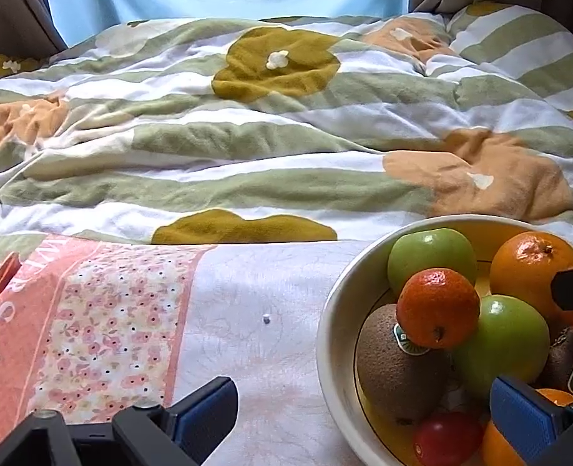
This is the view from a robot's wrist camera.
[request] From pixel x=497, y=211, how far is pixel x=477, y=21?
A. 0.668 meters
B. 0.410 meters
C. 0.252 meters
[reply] A
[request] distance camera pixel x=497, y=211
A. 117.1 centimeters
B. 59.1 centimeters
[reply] B
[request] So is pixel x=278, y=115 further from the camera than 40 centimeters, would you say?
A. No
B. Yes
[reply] B
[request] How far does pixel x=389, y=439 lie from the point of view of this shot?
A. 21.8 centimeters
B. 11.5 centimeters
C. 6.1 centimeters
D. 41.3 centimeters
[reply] A
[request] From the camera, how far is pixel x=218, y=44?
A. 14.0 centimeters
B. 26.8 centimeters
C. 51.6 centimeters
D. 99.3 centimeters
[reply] D
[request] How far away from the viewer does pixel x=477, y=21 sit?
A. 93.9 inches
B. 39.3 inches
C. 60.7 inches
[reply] B
